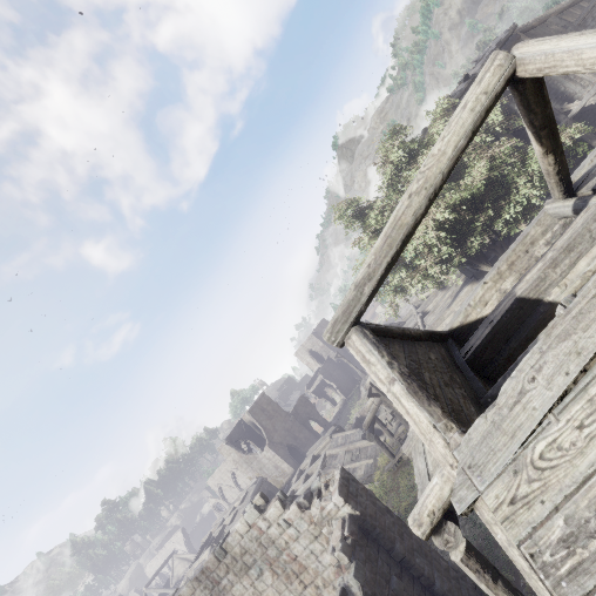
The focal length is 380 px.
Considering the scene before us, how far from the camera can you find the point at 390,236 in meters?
5.95

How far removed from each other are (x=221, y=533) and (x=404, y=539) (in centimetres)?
2862

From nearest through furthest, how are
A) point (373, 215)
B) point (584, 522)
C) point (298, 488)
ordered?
point (584, 522), point (373, 215), point (298, 488)

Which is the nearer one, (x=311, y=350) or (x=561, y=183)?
(x=561, y=183)

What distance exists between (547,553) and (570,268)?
237 inches

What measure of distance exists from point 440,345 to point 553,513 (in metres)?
6.23

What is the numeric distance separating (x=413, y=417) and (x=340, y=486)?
8.52 metres

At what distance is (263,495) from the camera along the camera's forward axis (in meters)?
13.4

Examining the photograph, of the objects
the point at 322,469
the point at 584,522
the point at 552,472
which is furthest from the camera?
the point at 322,469

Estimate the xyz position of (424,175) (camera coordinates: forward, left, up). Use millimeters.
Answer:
(5616, -1944, 1894)

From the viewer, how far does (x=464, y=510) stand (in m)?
3.72

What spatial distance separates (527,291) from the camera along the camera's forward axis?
7.54m

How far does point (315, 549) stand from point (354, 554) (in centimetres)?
231

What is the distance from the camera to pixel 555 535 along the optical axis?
3.05 m

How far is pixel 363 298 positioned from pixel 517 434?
318 cm

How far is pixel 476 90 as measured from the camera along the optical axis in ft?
16.9

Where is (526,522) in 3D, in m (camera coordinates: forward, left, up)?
(3.24, -1.88, -1.83)

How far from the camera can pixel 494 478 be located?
141 inches

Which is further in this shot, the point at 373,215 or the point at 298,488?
the point at 298,488

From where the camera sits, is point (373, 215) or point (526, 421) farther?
point (373, 215)

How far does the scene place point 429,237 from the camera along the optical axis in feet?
48.2

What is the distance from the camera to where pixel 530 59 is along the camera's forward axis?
4714 mm

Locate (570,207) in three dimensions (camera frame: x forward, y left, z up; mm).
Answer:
(8140, -6029, 2029)
